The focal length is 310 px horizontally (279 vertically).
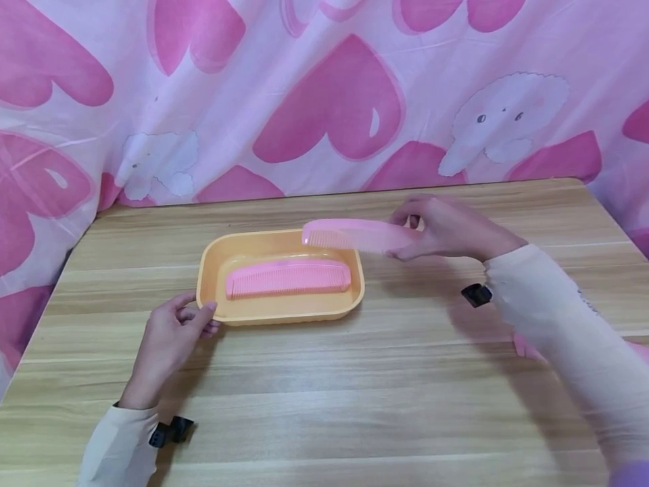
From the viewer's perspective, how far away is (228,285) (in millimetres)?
485

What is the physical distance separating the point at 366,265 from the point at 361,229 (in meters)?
0.116

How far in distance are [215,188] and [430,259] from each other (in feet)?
1.385

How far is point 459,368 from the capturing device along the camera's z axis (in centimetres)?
45.5

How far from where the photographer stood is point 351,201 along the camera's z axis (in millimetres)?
643

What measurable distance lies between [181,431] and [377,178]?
0.544 metres

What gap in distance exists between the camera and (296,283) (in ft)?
1.609

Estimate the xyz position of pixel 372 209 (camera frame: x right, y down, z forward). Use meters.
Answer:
(0.094, -0.076, 0.633)

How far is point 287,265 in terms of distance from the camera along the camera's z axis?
49.0 cm

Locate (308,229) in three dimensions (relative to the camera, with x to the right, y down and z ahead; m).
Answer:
(-0.023, -0.021, 0.438)

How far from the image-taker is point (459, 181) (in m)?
0.662

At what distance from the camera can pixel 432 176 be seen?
2.101 ft

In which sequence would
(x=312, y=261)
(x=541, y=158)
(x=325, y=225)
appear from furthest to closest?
1. (x=541, y=158)
2. (x=312, y=261)
3. (x=325, y=225)

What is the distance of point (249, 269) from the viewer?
487 millimetres

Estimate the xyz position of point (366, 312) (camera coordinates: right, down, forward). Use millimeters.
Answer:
(65, 119, 500)

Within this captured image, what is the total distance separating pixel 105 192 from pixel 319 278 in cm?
45.1

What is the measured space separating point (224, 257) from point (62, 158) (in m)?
0.307

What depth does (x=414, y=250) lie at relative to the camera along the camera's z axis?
1.336 feet

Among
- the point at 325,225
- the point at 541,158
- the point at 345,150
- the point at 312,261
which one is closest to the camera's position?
the point at 325,225

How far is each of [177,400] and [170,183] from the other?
41.0 centimetres

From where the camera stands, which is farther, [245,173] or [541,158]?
[541,158]

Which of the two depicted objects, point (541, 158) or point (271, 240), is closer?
point (271, 240)
